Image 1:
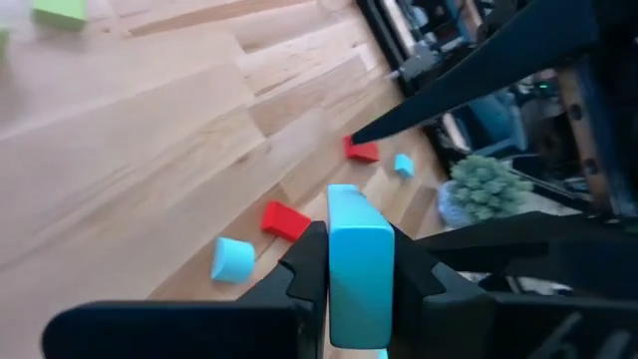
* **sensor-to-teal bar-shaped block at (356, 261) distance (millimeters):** 75
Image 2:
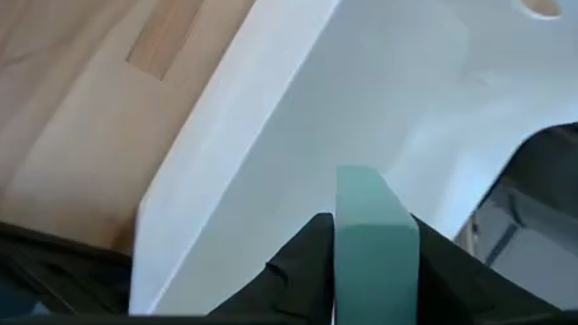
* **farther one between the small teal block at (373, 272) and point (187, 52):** point (187, 52)
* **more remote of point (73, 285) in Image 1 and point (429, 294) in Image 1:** point (73, 285) in Image 1
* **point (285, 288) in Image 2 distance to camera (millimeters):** 67
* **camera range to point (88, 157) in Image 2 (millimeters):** 184
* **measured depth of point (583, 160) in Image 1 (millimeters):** 121
